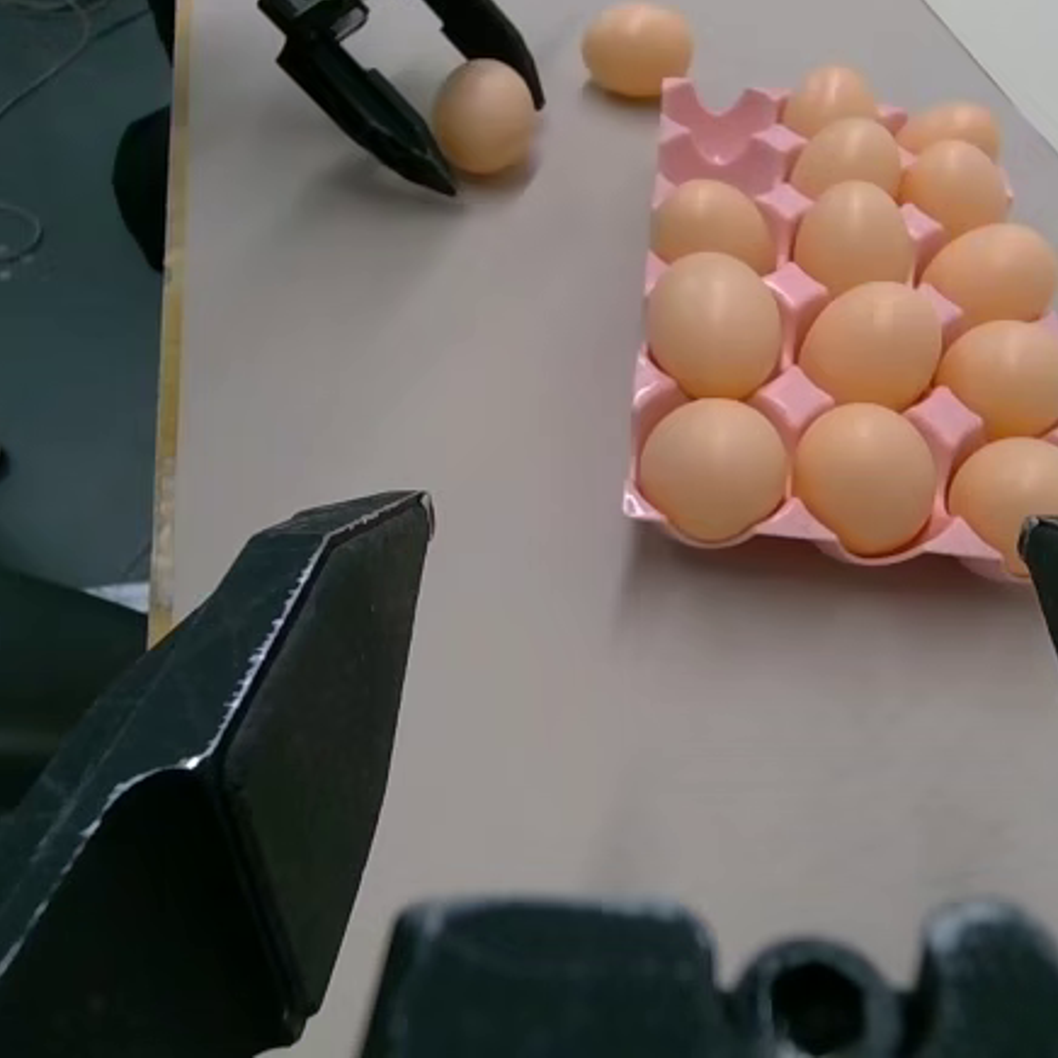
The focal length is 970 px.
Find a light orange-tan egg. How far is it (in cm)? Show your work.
Pixel: (877, 343)
Endpoints: (809, 334), (939, 351)
Span in pixels = √((939 - 809)² + (351 - 334)²) = 131 px
Physical span ≈ 3.9 cm
Distance = focal length × physical span / span in pixels = 970 × 3.9 / 131 = 28.9 cm
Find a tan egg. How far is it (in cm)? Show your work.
Pixel: (865, 474)
Endpoints: (813, 421), (921, 529)
Span in pixels = √((921 - 813)² + (529 - 421)²) = 153 px
Physical span ≈ 4.1 cm
Distance = focal length × physical span / span in pixels = 970 × 4.1 / 153 = 26.0 cm
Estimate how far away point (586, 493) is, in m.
0.29
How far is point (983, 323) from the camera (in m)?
0.30
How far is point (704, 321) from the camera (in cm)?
27.4
